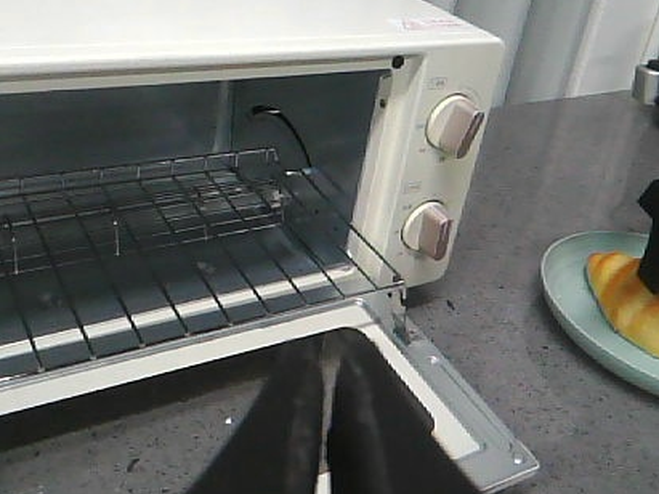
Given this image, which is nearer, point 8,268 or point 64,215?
point 8,268

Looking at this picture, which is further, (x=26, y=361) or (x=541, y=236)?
(x=541, y=236)

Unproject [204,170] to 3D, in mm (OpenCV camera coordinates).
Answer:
(-100, -61, 625)

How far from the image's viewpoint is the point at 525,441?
1.517 ft

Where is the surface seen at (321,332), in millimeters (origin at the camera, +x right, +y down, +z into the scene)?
(-5, 50, 474)

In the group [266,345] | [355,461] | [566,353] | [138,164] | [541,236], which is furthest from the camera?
[541,236]

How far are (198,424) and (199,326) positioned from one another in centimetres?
5.3

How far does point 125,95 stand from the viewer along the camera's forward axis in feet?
1.89

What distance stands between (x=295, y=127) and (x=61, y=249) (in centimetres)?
17.8

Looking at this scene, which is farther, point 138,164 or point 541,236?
point 541,236

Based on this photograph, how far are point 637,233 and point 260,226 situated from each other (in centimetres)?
33.6

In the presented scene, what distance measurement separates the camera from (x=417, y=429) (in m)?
0.09

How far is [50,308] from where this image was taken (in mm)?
454

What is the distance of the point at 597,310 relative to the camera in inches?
22.78

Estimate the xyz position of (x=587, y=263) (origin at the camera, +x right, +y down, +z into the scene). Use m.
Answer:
(0.201, 0.013, 0.616)

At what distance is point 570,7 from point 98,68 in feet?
2.49

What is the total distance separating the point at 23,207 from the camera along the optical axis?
55.2 centimetres

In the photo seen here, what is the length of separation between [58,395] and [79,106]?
247 millimetres

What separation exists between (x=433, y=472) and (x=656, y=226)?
19.53 inches

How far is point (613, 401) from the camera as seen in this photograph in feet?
1.64

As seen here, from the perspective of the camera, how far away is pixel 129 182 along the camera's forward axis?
59.7 cm

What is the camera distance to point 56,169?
22.88 inches

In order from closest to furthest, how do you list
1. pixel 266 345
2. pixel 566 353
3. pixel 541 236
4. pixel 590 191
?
pixel 266 345 → pixel 566 353 → pixel 541 236 → pixel 590 191
